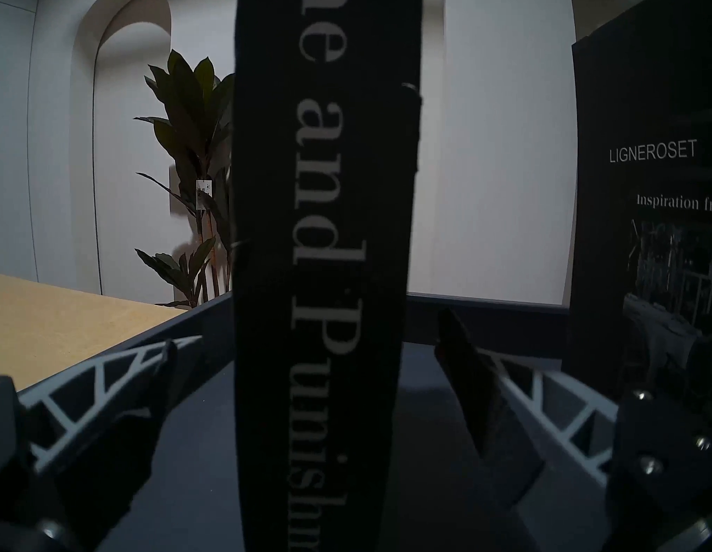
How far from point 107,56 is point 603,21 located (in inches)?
105.14

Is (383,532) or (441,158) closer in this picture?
(383,532)

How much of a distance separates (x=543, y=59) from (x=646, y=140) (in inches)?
54.56

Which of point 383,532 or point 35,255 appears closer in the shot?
point 383,532

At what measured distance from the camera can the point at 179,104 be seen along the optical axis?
1133 millimetres

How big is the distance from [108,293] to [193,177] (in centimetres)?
134.0

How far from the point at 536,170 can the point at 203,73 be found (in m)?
1.29

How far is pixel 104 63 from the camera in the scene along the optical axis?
5.504ft

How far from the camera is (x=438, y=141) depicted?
4.761 feet

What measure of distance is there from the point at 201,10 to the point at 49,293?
1459 mm

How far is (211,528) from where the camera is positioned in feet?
0.51

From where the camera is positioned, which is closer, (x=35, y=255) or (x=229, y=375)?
(x=229, y=375)

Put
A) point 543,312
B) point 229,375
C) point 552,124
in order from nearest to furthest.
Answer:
point 229,375 → point 543,312 → point 552,124

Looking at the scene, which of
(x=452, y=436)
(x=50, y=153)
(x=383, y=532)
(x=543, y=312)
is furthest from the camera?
(x=50, y=153)

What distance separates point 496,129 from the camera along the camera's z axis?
48.57 inches

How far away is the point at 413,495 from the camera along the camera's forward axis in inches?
7.56

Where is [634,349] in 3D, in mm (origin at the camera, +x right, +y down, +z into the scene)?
(124, 34, 143)

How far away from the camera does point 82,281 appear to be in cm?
189.1

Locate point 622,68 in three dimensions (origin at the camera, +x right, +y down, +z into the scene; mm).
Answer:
(121, -89, 129)

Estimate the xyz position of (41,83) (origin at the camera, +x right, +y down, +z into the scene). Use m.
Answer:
(-1.941, -1.183, 1.564)

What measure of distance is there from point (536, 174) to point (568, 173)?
0.12 metres

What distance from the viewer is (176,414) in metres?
0.24

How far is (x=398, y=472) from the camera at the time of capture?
0.688 ft
